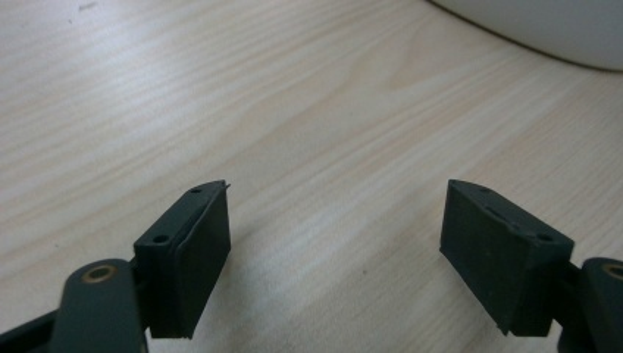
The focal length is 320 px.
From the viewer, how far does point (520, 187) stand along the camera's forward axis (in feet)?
0.422

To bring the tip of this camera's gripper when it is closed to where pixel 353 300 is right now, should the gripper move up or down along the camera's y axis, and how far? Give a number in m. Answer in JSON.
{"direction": "down", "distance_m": 0.033}

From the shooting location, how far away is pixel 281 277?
0.108 metres

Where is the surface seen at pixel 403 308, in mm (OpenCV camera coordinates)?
(30, 43, 104)

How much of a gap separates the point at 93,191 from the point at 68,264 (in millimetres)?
28

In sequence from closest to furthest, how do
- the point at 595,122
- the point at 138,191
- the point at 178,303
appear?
the point at 178,303 < the point at 138,191 < the point at 595,122

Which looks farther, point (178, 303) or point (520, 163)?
point (520, 163)

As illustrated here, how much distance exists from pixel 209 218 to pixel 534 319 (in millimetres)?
76

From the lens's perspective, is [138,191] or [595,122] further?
[595,122]

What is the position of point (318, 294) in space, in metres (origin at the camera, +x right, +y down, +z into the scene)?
(0.002, 0.039, 0.105)

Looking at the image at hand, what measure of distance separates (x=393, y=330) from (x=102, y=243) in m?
0.103

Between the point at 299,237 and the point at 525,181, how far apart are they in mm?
96

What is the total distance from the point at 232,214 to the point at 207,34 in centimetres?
10.8

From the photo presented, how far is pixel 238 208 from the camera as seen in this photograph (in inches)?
4.75

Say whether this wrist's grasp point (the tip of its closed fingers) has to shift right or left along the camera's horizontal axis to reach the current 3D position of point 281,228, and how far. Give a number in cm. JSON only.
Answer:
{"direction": "left", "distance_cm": 2.1}

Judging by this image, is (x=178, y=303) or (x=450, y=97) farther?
(x=450, y=97)

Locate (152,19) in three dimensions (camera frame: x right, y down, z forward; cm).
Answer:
(-8.9, -8.8, 17.7)

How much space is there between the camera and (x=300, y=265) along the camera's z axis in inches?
4.34

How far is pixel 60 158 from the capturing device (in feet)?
0.423

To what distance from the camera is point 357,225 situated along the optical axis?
0.118m

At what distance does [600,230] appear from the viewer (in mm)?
120

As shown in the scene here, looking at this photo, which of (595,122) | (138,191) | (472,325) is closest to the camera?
(472,325)

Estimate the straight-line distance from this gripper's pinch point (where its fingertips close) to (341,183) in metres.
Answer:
0.015

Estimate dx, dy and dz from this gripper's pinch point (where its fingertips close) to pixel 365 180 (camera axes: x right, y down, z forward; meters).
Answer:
(0.012, -0.006, 0.015)

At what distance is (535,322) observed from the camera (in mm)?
67

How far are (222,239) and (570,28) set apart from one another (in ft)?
0.615

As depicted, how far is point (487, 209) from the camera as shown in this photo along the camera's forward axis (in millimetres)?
77
